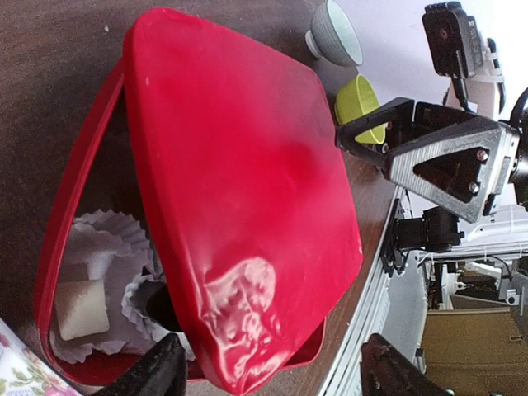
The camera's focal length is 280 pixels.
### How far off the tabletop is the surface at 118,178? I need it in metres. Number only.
0.000

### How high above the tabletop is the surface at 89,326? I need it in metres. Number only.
0.020

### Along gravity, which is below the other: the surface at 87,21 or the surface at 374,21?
surface at 87,21

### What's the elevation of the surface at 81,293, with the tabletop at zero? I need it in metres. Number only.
0.018

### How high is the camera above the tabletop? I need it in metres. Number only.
0.161

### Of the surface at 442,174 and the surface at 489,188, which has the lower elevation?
surface at 442,174

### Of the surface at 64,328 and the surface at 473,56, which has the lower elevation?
surface at 64,328

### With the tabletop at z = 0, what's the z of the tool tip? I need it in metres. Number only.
0.096

